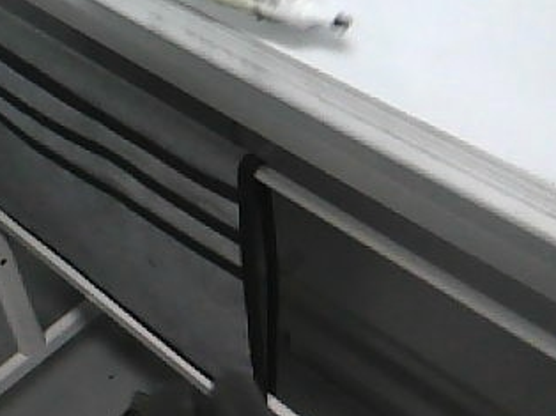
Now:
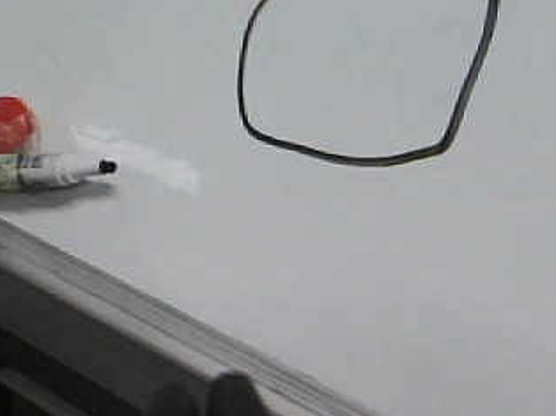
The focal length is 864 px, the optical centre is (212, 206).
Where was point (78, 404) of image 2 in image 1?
[336, 203]
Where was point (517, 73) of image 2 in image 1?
out of view
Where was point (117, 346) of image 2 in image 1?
[382, 166]
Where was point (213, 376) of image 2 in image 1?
[483, 200]
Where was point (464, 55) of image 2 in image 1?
out of view
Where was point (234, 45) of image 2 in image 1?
out of view
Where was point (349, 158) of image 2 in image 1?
out of view
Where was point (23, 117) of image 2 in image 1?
out of view
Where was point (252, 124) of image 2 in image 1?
out of view
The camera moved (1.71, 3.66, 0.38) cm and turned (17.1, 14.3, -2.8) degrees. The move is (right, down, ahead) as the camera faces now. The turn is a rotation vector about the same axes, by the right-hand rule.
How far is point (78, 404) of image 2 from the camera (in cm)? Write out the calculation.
Same point in image 1: (336, 203)
Lens distortion: small
With the camera's turn undone = (336, 203) rotated by (-17.1, -14.3, 2.8) degrees = (112, 470)
Parallax in y = 470 - 404 = 66 px
Pixels from centre = 470 - 206 = 264 px
Depth = (focal length · move down - pixels from centre · move ahead) / parallax = (864 · 3.66 - 264 · 0.38) / 66 = (3162.24 - 100.32) / 66 = 3061.92 / 66 = 46.4 cm
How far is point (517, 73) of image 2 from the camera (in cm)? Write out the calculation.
Same point in image 1: out of view, so can't triangulate
Depth ≈ 30.8 cm
